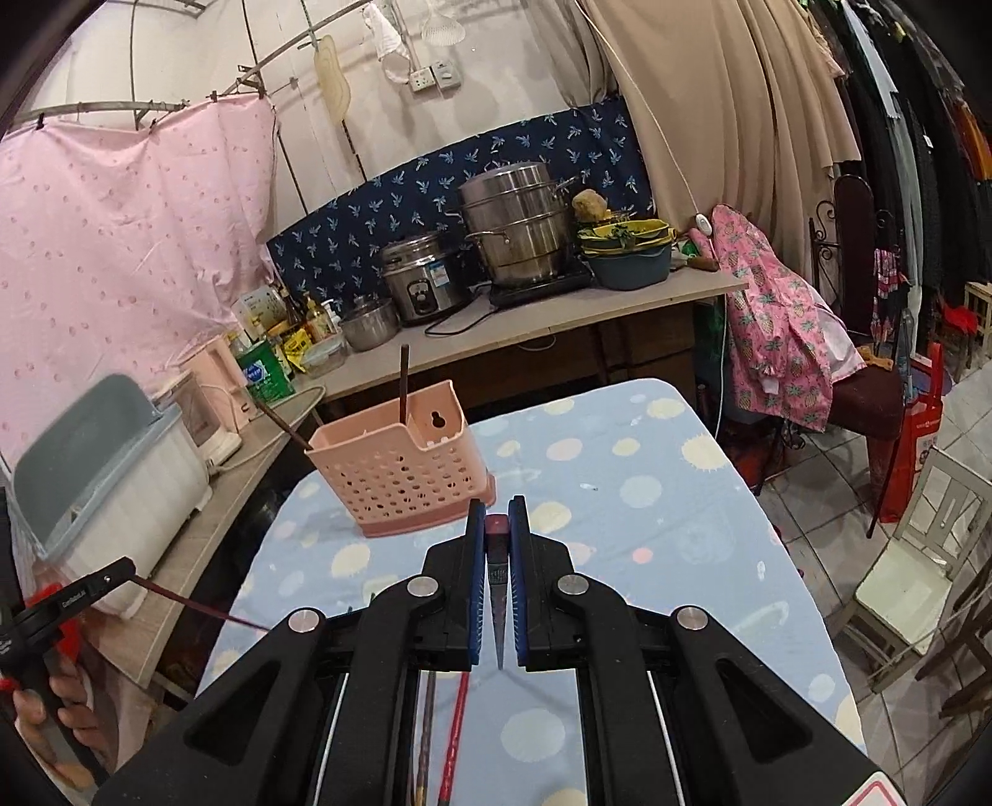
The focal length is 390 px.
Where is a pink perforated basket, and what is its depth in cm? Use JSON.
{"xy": [411, 477], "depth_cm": 42.2}
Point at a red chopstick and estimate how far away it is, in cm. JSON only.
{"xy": [463, 684], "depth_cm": 26.5}
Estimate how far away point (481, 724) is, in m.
0.23
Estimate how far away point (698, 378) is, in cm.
106.1
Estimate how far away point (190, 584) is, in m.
0.39
